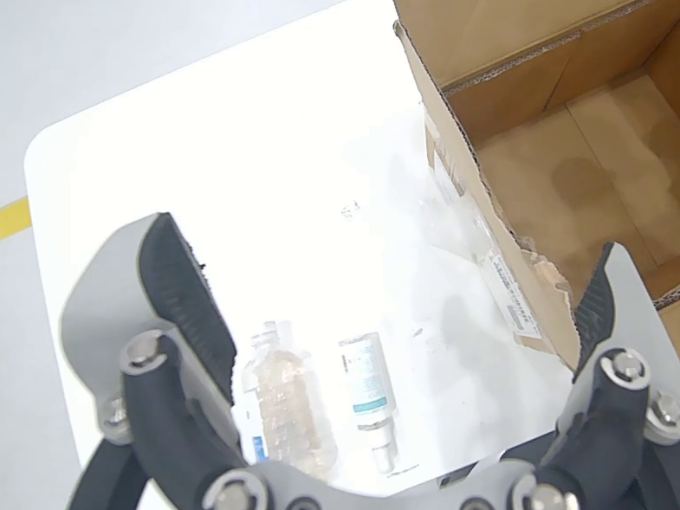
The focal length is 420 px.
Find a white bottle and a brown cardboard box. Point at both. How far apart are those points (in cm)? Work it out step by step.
White bottle: at (362, 354), depth ~ 43.8 cm
Brown cardboard box: at (559, 4), depth ~ 34.0 cm
Gap in the image plane ~ 36.3 cm
Depth gap = 43.8 - 34.0 = 9.8 cm
Total distance = sqrt(gap in the image plane**2 + depth gap**2) = sqrt(36.3**2 + 9.8**2) = 37.6 cm
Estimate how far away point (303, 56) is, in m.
0.553
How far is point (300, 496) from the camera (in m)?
0.064
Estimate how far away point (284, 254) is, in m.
0.503
